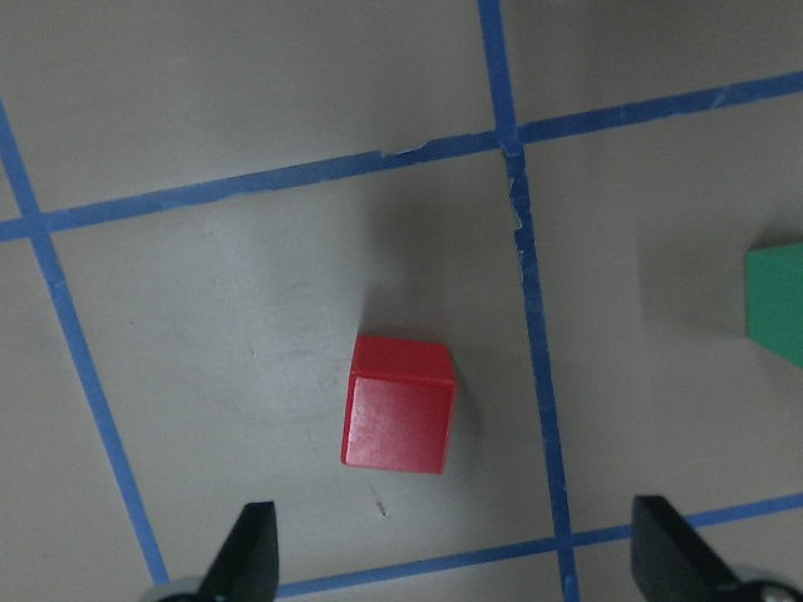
how far away is the red block from the camera in this shot
Answer in cm. Tell me briefly.
Along the camera's viewing axis, the red block is 26.2 cm out.
How wide must the gripper open to fit around the red block (cm)? Tell me briefly.
Edge to edge, the red block spans 4.7 cm.
